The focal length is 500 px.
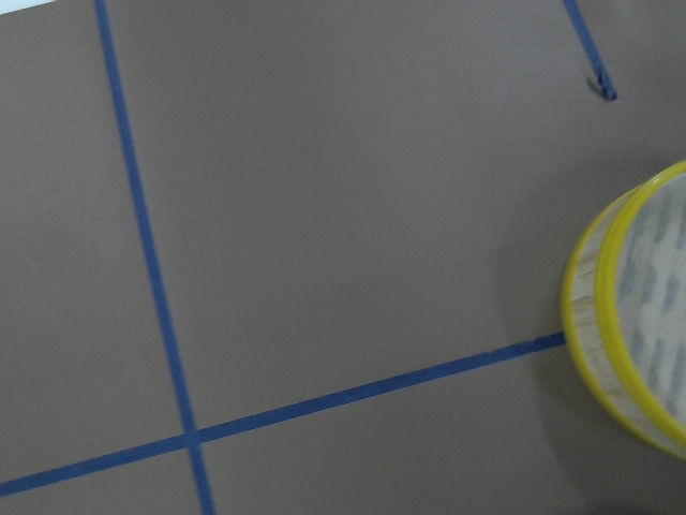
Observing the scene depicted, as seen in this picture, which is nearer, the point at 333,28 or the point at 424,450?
the point at 424,450

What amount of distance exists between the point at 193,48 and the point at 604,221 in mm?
364

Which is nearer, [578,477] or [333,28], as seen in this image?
[578,477]

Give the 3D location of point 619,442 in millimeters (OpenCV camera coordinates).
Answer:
(200, 133, 360)

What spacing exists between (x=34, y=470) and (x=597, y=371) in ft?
1.37

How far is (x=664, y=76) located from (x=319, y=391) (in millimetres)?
385

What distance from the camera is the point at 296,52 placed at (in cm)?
43.1

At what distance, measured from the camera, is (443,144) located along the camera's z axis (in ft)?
1.35

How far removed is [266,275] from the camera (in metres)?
0.39

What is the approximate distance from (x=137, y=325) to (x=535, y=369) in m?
0.31

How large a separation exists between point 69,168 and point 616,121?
1.500 ft

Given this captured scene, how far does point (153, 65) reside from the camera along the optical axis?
1.421 ft

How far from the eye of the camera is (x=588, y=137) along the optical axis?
408 millimetres

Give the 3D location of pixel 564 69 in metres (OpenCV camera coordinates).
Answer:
(0.187, -0.161, 0.420)

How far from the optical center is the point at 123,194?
411mm

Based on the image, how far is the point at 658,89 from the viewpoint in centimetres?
41.4

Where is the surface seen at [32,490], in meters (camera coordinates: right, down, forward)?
(-0.232, 0.173, 0.369)

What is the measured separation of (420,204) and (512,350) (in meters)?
0.13

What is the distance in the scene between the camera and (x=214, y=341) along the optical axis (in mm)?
385

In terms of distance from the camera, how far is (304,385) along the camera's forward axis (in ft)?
1.24

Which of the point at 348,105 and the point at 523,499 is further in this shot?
the point at 348,105
